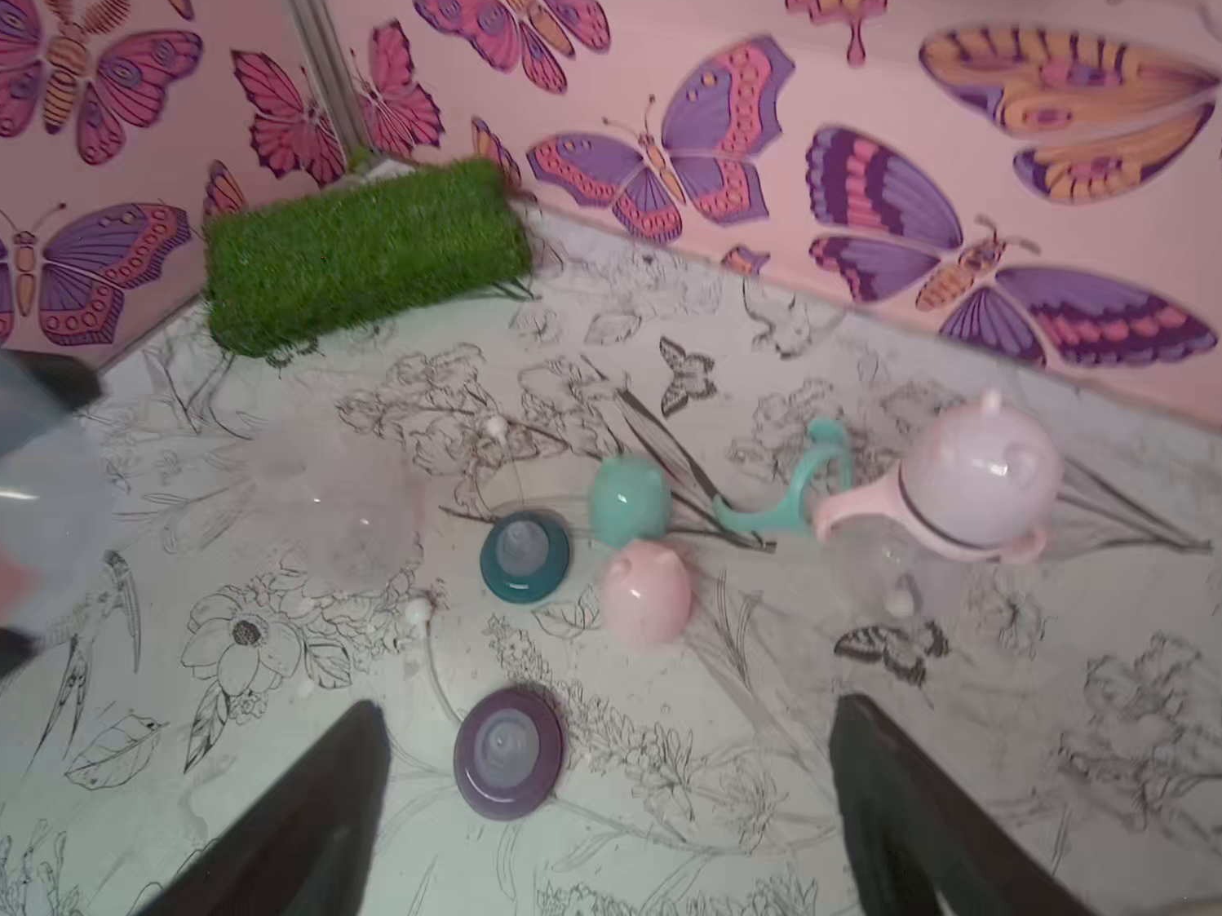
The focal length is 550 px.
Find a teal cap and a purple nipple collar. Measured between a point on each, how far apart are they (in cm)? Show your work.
Teal cap: pixel (630, 502), depth ≈ 41.5 cm
Purple nipple collar: pixel (508, 754), depth ≈ 33.3 cm
Gap across the image ≈ 15.2 cm
Depth gap = 41.5 - 33.3 = 8.2 cm
Total distance = sqrt(gap across the image^2 + depth gap^2) = sqrt(15.2^2 + 8.2^2) = 17.3 cm
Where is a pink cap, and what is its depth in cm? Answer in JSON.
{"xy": [973, 481], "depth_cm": 27.6}
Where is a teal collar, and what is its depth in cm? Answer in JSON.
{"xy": [524, 555], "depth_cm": 40.5}
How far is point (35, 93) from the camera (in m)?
0.508
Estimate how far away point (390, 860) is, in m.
0.329
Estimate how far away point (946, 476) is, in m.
0.284
